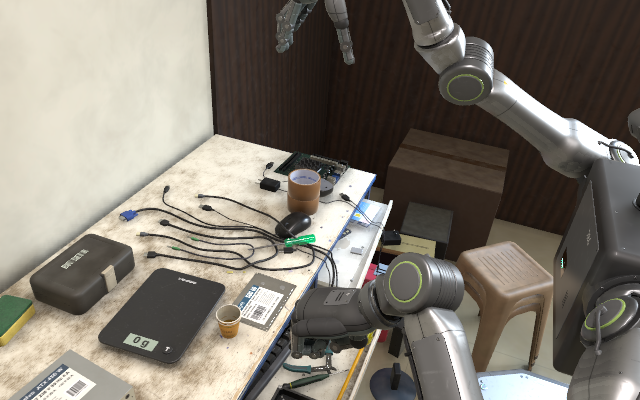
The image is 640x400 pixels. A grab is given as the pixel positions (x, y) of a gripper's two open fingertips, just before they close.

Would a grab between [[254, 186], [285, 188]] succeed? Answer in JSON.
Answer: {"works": true}

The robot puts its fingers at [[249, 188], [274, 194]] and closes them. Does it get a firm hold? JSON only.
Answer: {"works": false, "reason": "misses"}

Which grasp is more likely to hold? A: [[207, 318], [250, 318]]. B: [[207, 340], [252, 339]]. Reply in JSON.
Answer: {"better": "A", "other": "slips"}

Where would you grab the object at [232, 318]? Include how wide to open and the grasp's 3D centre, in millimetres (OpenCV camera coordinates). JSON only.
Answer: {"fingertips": [[211, 326], [246, 323]], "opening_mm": 67, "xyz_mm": [-177, 242, 981]}

